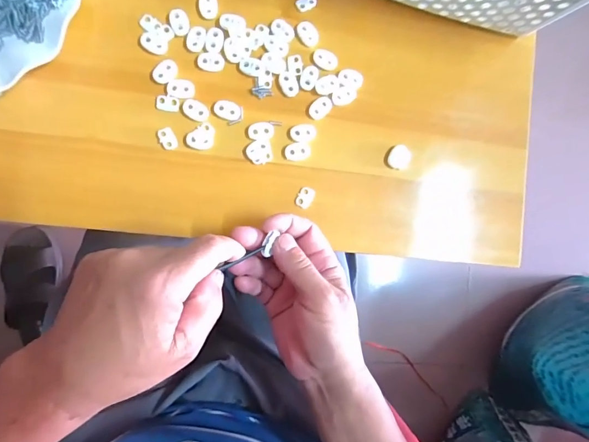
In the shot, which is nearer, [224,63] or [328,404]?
[328,404]

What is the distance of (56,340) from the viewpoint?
0.724ft

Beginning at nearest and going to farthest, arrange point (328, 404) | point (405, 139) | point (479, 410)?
point (328, 404) < point (405, 139) < point (479, 410)

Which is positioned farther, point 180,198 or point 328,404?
point 180,198

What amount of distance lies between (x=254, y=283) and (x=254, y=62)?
0.647 ft

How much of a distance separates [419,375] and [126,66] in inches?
34.89

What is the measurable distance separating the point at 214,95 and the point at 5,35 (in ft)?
0.559

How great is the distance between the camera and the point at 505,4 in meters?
0.341

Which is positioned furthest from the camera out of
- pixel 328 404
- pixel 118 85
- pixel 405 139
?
pixel 405 139

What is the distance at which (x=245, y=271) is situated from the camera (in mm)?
303

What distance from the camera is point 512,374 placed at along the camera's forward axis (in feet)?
2.752

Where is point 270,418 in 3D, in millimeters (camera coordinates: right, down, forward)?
(-25, 205, 396)

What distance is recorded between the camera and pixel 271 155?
350 millimetres

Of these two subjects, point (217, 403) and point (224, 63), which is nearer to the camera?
point (224, 63)

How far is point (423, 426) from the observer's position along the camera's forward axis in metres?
0.930

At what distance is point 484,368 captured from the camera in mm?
921

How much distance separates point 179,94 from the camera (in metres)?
0.337

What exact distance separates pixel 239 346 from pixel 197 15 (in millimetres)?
341

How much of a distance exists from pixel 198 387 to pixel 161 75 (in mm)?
306

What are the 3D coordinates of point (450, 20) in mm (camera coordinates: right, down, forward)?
(154, -199, 386)

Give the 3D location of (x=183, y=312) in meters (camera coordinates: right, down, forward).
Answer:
(-0.070, 0.058, 0.242)

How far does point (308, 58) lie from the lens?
1.182 feet

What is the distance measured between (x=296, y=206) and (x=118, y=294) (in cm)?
18.0
